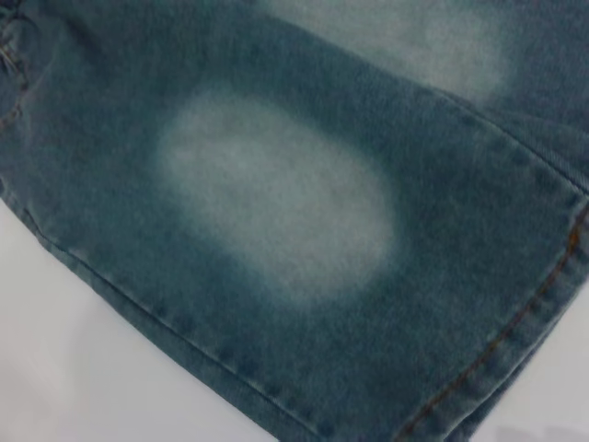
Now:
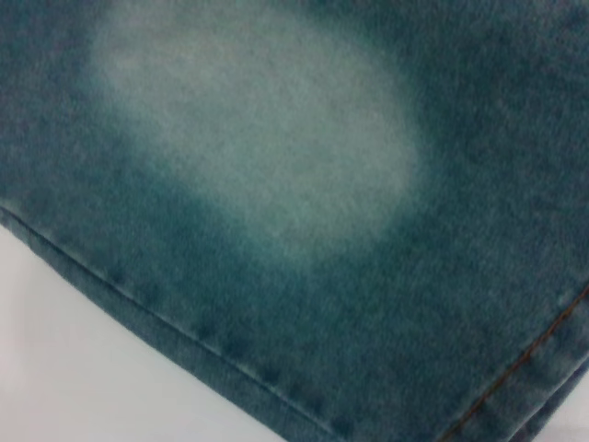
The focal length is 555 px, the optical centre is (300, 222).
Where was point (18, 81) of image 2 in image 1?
[98, 162]
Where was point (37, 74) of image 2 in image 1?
[113, 158]
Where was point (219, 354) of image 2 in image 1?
[235, 372]
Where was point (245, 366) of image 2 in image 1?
[254, 383]
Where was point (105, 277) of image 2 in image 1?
[150, 311]
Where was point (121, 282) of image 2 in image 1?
[163, 315]
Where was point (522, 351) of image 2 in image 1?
[460, 373]
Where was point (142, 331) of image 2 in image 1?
[175, 354]
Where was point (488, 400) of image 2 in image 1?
[434, 406]
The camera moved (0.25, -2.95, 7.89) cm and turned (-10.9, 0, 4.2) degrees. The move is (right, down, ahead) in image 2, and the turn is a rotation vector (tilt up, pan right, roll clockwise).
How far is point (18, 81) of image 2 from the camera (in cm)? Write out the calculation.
Same point in image 1: (98, 162)
Lens distortion: small
Corrected for the turn = (98, 162) rotated by (10.9, 0, -4.2) degrees = (83, 68)
Shift in x = 83 − 18 = 65 px
Pixels from centre = 83 − 300 = -217 px
Depth = (focal length × move right − pixels from centre × move ahead) ÷ shift = (555 × 0.25 − (-217) × 7.89) ÷ 65 = (138.75 − (-1712.13)) ÷ 65 = 1850.88 ÷ 65 = 28.5 cm
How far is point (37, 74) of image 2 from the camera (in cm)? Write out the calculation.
Same point in image 1: (113, 158)
Lens distortion: small
Corrected for the turn = (113, 158) rotated by (10.9, 0, -4.2) degrees = (97, 62)
Shift in x = 97 − 37 = 60 px
Pixels from centre = 97 − 300 = -203 px
Depth = (focal length × move right − pixels from centre × move ahead) ÷ shift = (555 × 0.25 − (-203) × 7.89) ÷ 60 = (138.75 − (-1601.67)) ÷ 60 = 1740.42 ÷ 60 = 29.0 cm
